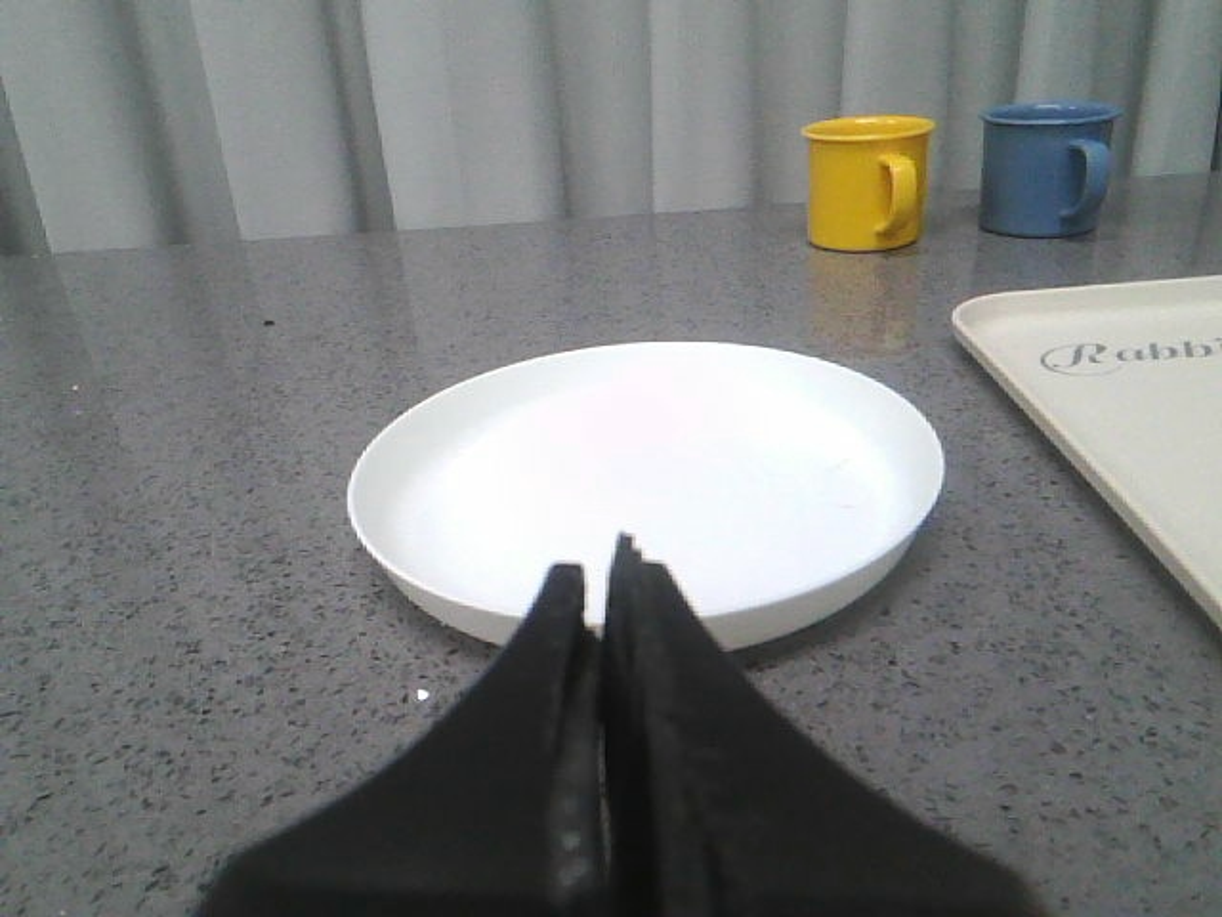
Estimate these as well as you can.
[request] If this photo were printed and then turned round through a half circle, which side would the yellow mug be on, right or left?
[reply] left
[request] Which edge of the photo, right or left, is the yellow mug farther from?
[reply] left
